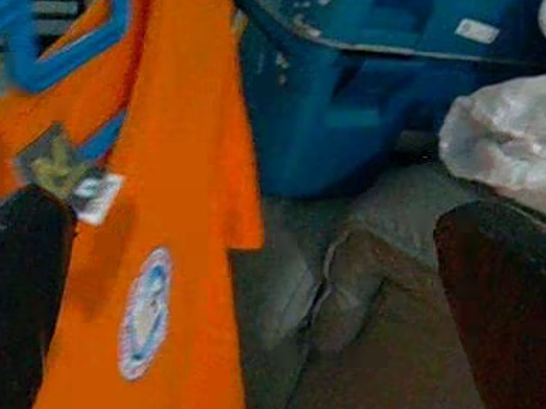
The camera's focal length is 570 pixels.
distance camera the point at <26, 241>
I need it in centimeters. About 7.9 cm
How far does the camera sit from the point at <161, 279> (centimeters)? About 32.3 cm
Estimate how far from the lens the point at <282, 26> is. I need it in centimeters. About 55.7 cm
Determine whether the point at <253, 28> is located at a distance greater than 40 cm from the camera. Yes
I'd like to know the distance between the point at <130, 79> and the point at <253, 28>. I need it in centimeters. About 39.2 cm
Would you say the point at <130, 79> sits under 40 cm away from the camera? Yes
